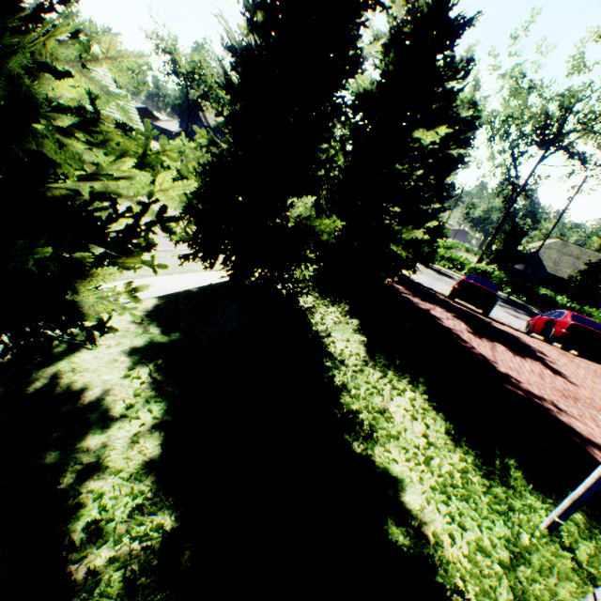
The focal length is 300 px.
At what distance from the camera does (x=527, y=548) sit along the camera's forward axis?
10.3 feet

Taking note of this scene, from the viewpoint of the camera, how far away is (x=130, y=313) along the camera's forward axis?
3773mm

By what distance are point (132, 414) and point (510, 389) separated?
7001mm

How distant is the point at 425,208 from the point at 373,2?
467 inches

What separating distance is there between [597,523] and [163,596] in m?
5.08

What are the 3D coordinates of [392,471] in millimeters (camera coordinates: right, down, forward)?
(1172, 2193, 3846)

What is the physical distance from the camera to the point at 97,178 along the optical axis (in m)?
2.87

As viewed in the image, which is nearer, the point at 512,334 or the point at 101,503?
the point at 101,503

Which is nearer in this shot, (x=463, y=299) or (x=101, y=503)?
(x=101, y=503)

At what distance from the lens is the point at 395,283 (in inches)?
509

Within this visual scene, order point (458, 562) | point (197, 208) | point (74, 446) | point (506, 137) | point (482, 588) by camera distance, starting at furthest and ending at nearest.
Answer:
point (506, 137) → point (197, 208) → point (74, 446) → point (458, 562) → point (482, 588)

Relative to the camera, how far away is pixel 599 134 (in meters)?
26.3

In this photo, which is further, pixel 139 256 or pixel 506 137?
pixel 506 137

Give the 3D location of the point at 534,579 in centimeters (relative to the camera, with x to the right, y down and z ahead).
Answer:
(221, 264, 284)

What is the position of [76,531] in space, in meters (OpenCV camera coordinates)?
(-1.90, 1.95, 2.54)

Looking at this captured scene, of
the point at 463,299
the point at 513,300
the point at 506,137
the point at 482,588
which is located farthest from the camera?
the point at 506,137

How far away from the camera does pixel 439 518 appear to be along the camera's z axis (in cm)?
330

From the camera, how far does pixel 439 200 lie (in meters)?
19.9

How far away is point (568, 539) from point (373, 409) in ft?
8.24

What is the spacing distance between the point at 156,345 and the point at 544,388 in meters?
8.40

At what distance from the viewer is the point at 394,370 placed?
5.95 meters

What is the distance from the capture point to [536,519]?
3.51 metres

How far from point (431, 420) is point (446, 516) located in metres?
1.69
